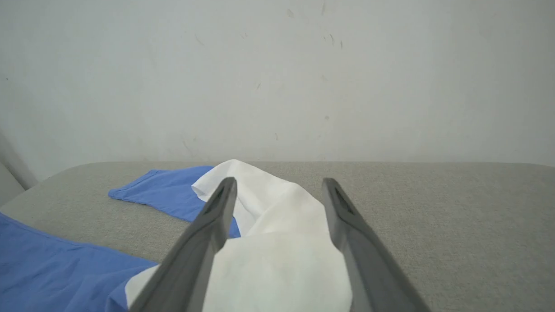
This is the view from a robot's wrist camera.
the spot at (156, 154)/the spot at (527, 248) closer to camera	The spot at (527, 248)
the spot at (413, 212)/the spot at (204, 136) closer to camera	The spot at (413, 212)
the spot at (196, 232)/the spot at (138, 78) closer to camera	The spot at (196, 232)
the spot at (193, 263) z distance from camera	0.068 meters
est. distance the spot at (193, 263) to the spot at (196, 232)	0.012 meters
the spot at (204, 136) / the spot at (138, 78) distance	0.209 meters
